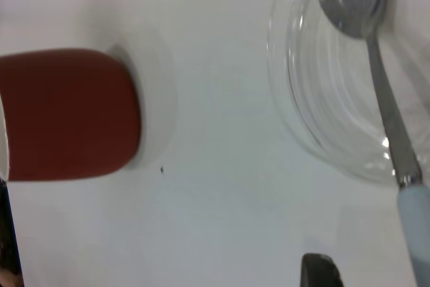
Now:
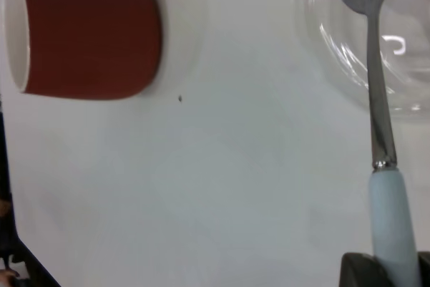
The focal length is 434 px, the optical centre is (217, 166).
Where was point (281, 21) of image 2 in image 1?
[241, 93]
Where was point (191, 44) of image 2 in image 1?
[166, 118]
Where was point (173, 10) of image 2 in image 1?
[147, 87]
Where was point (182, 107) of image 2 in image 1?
[165, 176]
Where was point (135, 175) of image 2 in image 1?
[129, 247]
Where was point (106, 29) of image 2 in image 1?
[83, 113]
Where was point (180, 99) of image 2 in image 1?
[162, 170]
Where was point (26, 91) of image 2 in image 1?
[10, 179]
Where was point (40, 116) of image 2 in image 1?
[40, 192]
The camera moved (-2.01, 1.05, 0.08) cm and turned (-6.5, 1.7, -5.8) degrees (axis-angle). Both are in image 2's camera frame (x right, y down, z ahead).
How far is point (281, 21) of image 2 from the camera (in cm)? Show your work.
Match in image 1: (241, 93)
Lens distortion: small
Without the rotation = (241, 93) rotated by (6.5, -1.7, 5.8) degrees = (239, 44)
Parallax in x = 239 - 281 = -42 px
Pixels from centre = 239 - 217 = 22 px
Depth = (focal length × move right - pixels from centre × move ahead) / parallax = (434 × (-2.01) - 22 × 0.08) / (-42) = (-872.34 - 1.76) / (-42) = -874.1 / (-42) = 20.8 cm
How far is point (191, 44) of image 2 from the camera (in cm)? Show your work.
Match in image 1: (166, 118)
Lens distortion: small
Without the rotation = (166, 118) rotated by (6.5, -1.7, 5.8) degrees = (160, 61)
Parallax in x = 160 - 191 = -31 px
Pixels from centre = 160 - 217 = -57 px
Depth = (focal length × move right - pixels from centre × move ahead) / parallax = (434 × (-2.01) - (-57) × 0.08) / (-31) = (-872.34 - (-4.56)) / (-31) = -867.78 / (-31) = 28.0 cm
